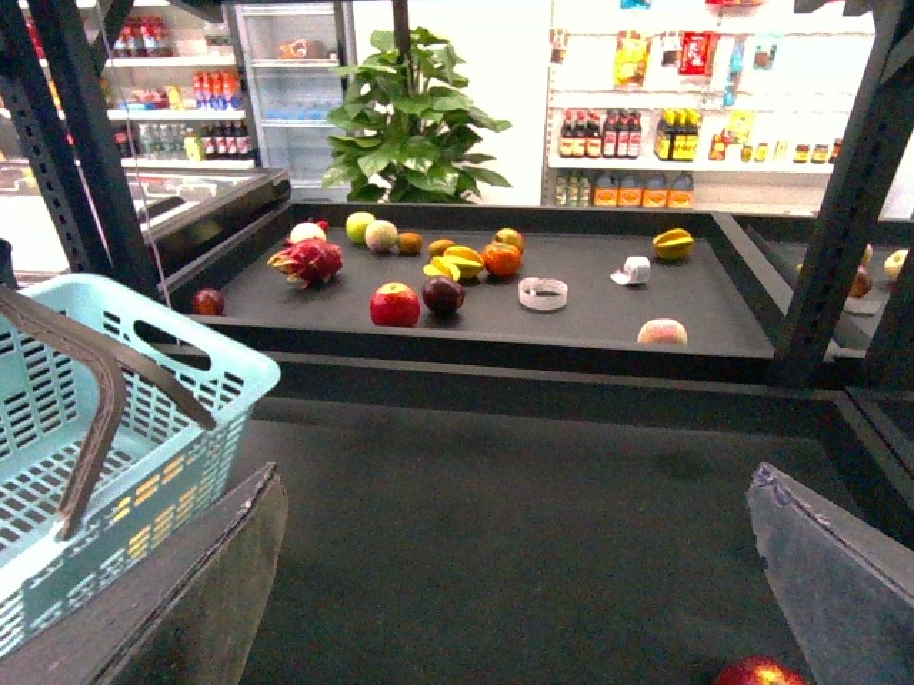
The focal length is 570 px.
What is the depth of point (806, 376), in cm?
78.8
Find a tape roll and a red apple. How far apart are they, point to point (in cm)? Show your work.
Tape roll: at (537, 293), depth ~ 118.9 cm
Red apple: at (394, 300), depth ~ 107.4 cm
Offset in the image plane ~ 28.6 cm
Depth offset = 118.9 - 107.4 = 11.5 cm
Straight-line distance = sqrt(offset in the image plane**2 + depth offset**2) = sqrt(28.6**2 + 11.5**2) = 30.8 cm
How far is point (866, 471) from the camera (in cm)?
66.5
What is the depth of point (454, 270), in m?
1.255
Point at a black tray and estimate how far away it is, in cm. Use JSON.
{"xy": [496, 527], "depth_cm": 66.6}
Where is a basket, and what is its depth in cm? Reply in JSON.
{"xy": [163, 471], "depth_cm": 44.7}
